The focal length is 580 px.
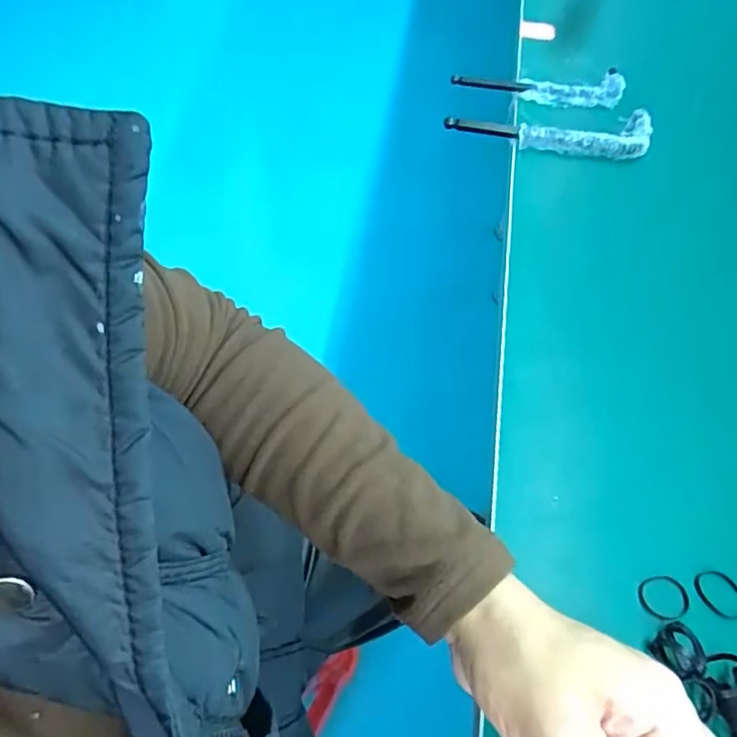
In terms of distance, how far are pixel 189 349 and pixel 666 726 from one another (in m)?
0.25

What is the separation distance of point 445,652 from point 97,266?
87.5 cm

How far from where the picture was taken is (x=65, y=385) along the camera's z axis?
0.346 ft

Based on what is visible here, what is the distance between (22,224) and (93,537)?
2.30 inches

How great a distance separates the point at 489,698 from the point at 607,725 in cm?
4.3

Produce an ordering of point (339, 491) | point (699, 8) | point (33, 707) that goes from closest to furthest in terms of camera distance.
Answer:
point (33, 707)
point (339, 491)
point (699, 8)

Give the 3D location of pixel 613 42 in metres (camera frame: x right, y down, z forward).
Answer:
(0.284, -0.377, 0.668)

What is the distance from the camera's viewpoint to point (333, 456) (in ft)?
0.92

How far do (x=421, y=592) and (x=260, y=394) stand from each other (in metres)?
0.12

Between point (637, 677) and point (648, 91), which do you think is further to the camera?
point (648, 91)

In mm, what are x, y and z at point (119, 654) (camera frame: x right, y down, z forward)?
(-52, 59, 120)

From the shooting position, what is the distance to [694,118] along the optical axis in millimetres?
677

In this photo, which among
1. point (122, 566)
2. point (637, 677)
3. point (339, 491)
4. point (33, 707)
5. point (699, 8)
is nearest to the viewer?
point (122, 566)

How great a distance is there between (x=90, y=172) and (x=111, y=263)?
0.054 feet

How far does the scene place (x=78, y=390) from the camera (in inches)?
4.19

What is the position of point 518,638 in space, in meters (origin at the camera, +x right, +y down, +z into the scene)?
(0.058, 0.105, 0.225)

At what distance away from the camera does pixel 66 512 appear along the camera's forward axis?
0.350ft

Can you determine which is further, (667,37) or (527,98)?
(667,37)

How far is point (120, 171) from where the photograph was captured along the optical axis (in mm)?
105

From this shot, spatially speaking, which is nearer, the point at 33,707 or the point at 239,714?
the point at 33,707

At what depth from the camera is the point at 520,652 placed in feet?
0.73

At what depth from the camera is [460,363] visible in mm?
834

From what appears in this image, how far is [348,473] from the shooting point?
27.5 cm
